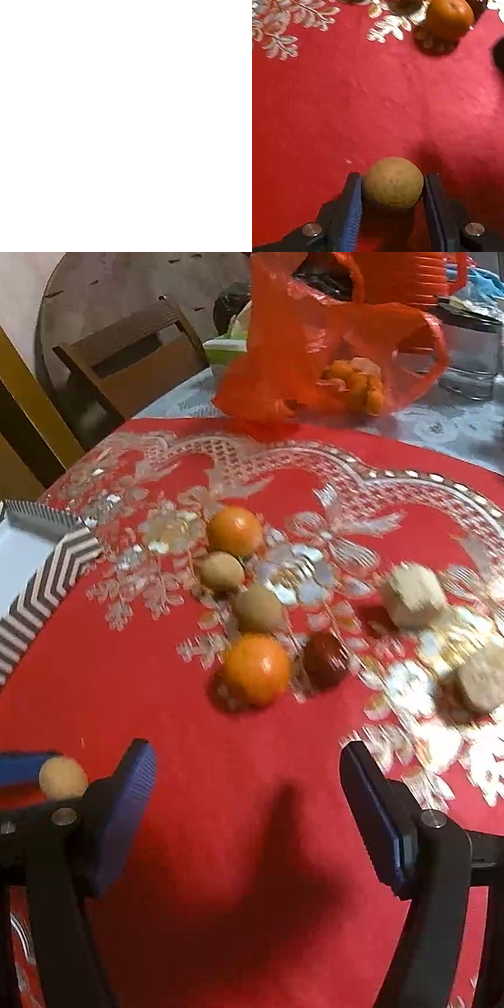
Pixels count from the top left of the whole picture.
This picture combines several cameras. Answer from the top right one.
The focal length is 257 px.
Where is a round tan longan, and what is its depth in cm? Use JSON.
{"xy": [392, 184], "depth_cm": 10.4}
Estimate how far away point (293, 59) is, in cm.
15.6
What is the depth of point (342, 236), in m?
0.075
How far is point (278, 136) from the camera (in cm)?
14.0
